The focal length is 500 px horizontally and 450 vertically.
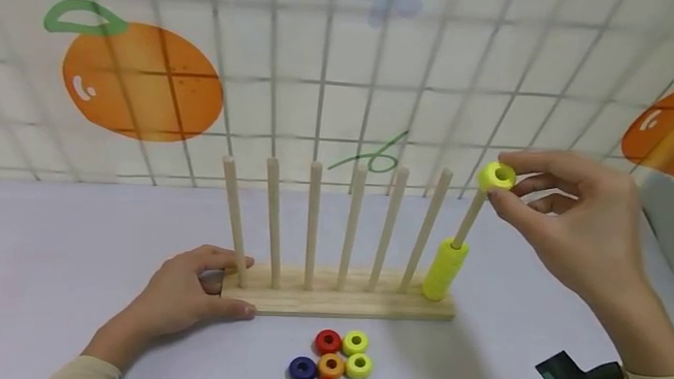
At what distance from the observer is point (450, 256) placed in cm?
49.6

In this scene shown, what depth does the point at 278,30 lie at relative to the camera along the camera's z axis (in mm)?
488

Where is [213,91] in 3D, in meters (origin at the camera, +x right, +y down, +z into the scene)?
(-0.131, -0.112, 0.543)

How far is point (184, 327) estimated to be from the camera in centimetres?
47.3

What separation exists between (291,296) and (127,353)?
6.94 inches

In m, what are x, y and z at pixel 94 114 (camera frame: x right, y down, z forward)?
(-0.265, -0.089, 0.557)

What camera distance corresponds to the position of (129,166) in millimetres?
638

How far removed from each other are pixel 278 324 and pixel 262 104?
0.268 metres

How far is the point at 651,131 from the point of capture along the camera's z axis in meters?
0.602

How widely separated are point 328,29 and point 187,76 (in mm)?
153

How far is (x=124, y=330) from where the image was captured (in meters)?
0.435

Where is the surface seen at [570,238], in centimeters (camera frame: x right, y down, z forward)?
(15.5, 3.7, 32.8)

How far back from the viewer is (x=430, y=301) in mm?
553

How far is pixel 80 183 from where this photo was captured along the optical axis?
66.3 centimetres

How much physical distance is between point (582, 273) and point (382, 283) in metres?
0.269

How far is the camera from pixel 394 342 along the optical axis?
0.519 m
